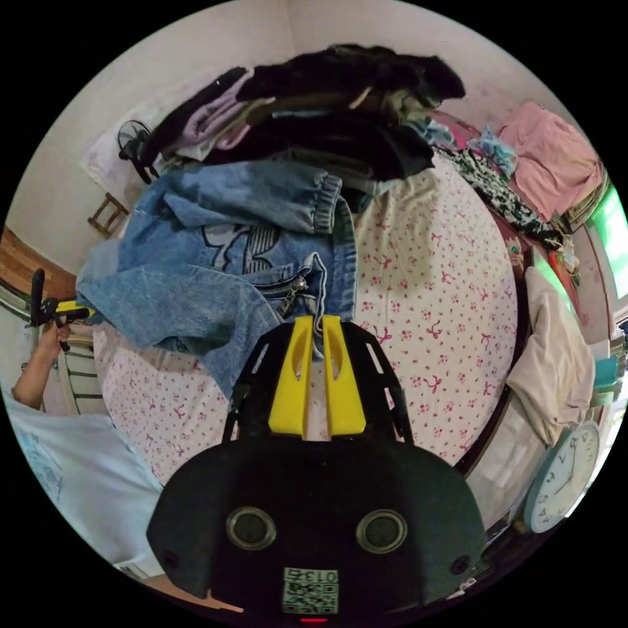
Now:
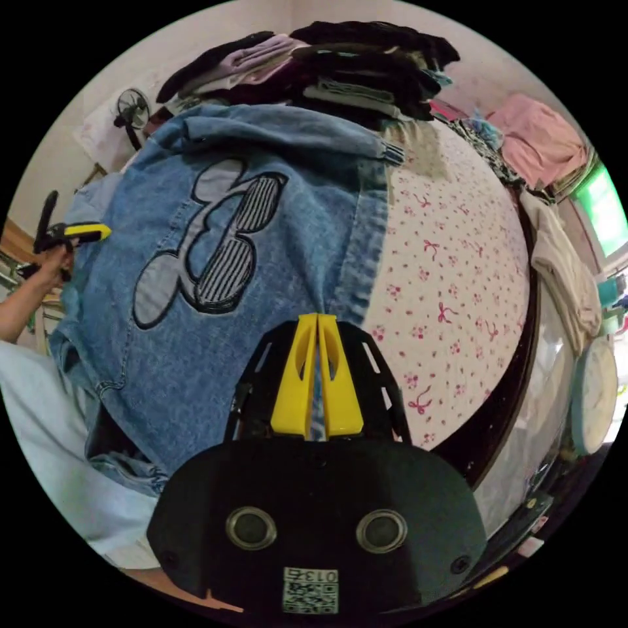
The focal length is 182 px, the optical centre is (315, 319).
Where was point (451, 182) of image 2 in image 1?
[432, 289]
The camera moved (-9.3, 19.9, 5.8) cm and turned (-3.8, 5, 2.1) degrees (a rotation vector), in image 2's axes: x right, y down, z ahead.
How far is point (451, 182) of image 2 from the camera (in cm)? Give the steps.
Match in image 1: (432, 289)
Lens distortion: too large to triangulate
Estimated depth ~ 25.1 cm
